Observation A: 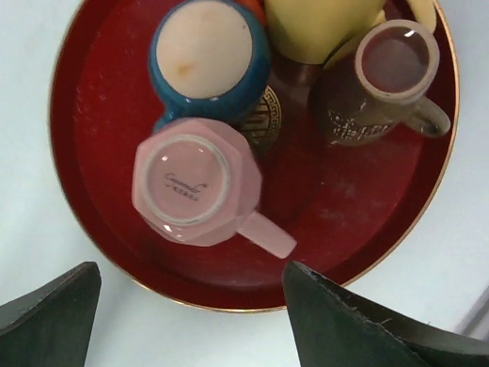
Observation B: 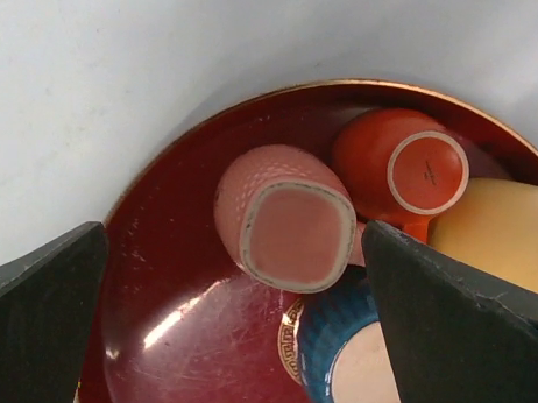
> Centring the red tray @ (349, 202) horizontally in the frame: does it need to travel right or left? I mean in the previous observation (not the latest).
left
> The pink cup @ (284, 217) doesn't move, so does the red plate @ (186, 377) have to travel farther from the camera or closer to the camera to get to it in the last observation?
closer
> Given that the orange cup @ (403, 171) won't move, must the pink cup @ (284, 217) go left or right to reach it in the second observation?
right
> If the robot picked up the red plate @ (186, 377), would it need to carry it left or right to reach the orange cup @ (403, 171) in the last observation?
right
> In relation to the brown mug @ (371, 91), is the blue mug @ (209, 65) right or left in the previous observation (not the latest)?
left
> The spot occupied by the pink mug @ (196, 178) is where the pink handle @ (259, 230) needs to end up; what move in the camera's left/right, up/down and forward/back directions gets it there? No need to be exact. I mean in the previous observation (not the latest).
left 4 cm, up 3 cm, back 3 cm
